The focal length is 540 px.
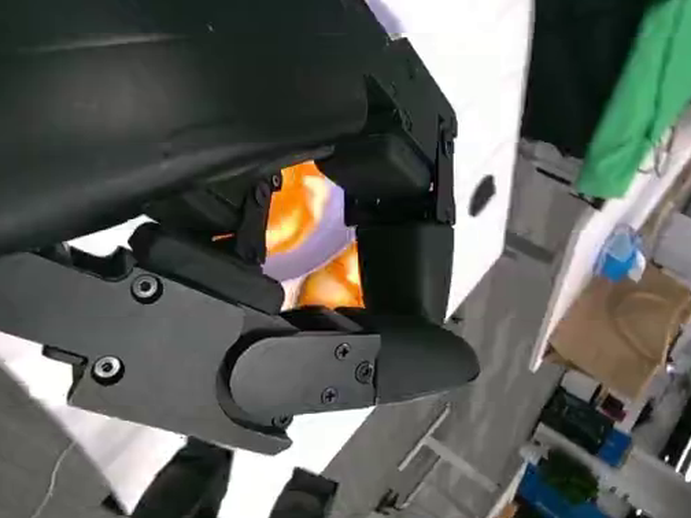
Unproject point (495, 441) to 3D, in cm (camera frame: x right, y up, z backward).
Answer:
(147.9, -181.3, -519.0)

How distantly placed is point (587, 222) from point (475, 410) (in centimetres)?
339.2

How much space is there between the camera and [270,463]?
0.57 m

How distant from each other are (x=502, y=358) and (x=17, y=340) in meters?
3.99

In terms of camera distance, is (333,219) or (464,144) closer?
(333,219)

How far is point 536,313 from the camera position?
4127 mm

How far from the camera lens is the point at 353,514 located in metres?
3.21

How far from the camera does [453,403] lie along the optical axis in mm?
3541

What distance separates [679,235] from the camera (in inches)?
225.26

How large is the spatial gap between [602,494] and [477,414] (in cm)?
261.2

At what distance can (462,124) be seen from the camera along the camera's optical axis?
0.55 m

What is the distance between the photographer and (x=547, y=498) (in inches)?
229.12

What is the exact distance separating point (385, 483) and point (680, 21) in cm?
329.8

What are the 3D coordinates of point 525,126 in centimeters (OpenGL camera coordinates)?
(29.9, 22.0, -88.5)

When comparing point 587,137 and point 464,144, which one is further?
point 587,137

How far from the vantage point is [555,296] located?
1092mm

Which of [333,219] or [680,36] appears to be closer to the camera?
[333,219]

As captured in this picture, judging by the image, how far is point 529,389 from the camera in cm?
531.2

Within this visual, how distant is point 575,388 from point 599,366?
548.8 centimetres

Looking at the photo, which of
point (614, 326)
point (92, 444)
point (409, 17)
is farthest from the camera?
point (614, 326)

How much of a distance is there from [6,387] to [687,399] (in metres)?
6.16

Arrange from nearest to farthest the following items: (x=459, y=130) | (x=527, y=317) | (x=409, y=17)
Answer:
(x=409, y=17) → (x=459, y=130) → (x=527, y=317)

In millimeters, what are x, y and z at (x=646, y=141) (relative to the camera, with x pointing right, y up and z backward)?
(467, 183, -815)
